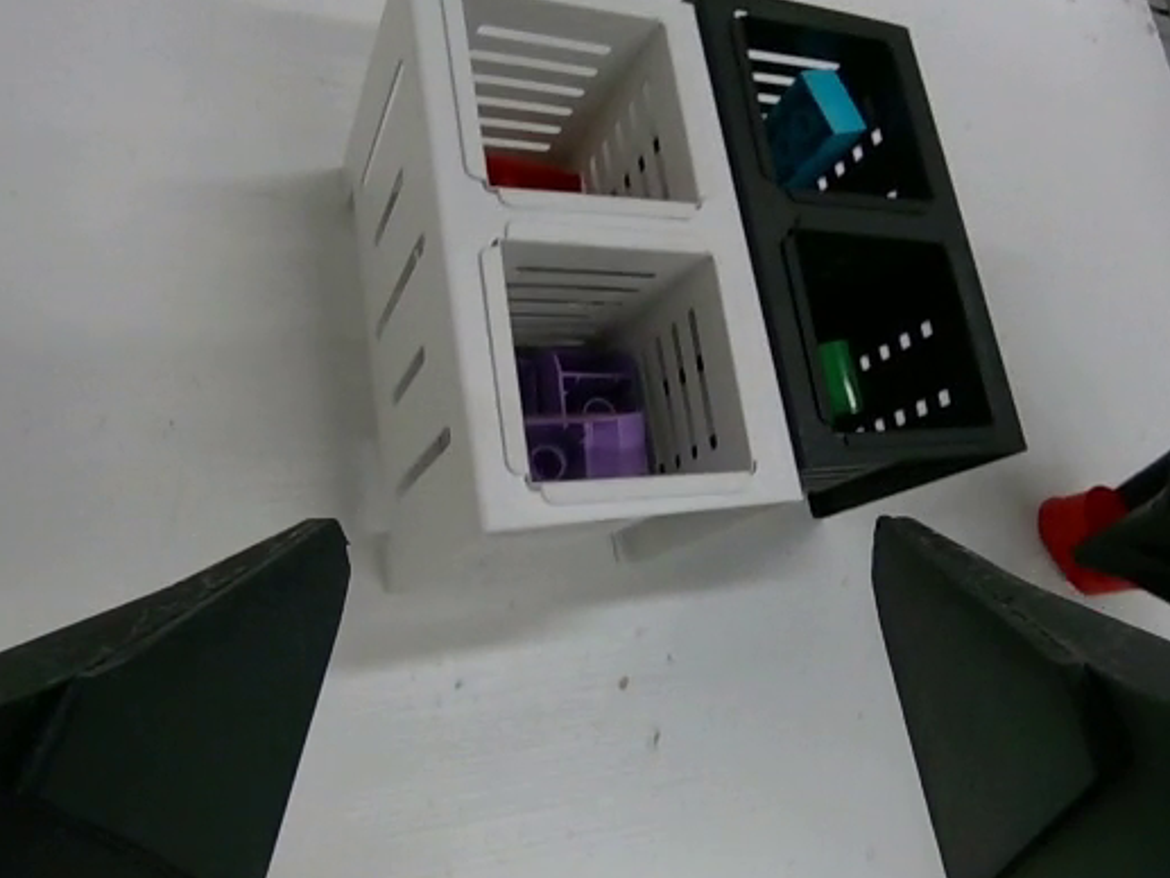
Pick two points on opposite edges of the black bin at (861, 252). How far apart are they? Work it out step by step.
Actual span ≈ 20.3 cm
Edge pixels: (784, 0), (920, 484)
Span in pixels = √((920 - 784)² + (484 - 0)²) = 503 px
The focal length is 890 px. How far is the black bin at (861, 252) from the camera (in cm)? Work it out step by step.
Distance from the camera = focal length × actual span / span in pixels = 890 × 20.3 / 503 = 35.9 cm
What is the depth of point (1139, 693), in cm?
7.3
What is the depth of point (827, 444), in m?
0.291
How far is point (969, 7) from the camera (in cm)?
62.8
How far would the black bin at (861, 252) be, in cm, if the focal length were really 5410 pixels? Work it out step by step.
Distance from the camera = focal length × actual span / span in pixels = 5410 × 20.3 / 503 = 218.3 cm
